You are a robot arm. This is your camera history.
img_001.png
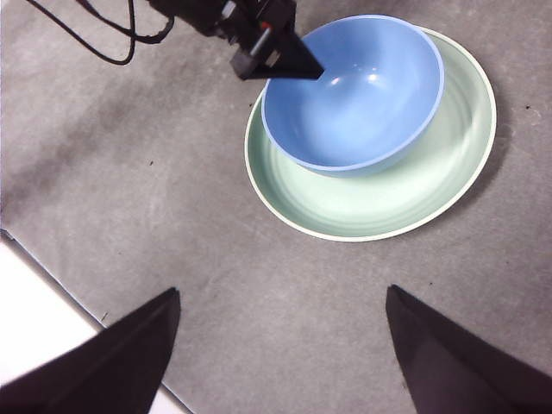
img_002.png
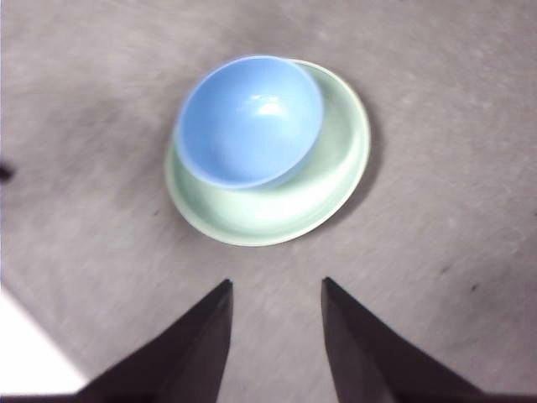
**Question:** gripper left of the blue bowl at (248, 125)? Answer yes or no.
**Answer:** no

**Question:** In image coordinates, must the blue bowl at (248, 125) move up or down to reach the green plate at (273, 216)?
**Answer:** down

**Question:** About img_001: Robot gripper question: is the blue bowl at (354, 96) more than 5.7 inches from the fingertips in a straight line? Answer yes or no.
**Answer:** yes

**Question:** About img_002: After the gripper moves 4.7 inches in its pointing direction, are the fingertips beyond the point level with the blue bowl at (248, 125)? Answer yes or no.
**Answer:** no

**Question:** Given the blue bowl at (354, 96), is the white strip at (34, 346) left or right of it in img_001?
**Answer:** left

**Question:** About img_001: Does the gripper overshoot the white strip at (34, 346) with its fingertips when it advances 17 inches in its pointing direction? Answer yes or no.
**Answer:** yes

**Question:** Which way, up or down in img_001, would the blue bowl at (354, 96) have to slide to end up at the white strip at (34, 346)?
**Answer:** down

